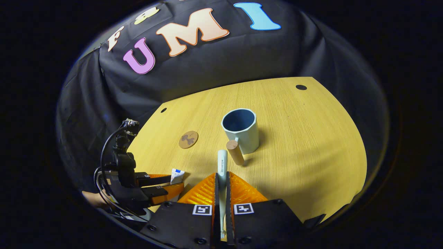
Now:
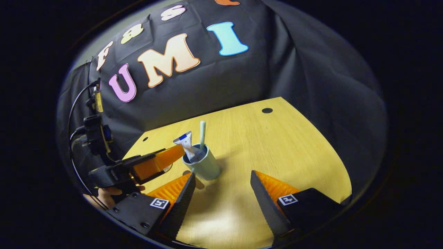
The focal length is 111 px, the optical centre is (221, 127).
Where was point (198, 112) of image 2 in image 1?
[224, 82]
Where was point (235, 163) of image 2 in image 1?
[275, 136]
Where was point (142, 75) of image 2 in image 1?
[162, 46]
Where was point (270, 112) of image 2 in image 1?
[304, 89]
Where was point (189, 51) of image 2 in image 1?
[216, 22]
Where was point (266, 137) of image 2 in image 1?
[303, 113]
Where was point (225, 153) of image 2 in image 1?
[262, 125]
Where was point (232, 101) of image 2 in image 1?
[262, 74]
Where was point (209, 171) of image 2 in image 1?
[251, 142]
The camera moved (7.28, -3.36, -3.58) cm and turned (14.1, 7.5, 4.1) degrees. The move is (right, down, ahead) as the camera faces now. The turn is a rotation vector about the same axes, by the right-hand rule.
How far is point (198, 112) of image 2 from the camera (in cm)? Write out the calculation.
In image 1: (224, 82)
Lens distortion: too large to triangulate
Depth by eye ≈ 72.1 cm
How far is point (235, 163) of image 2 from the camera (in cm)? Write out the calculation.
In image 1: (275, 136)
Lens distortion: too large to triangulate
Depth by eye ≈ 31.4 cm
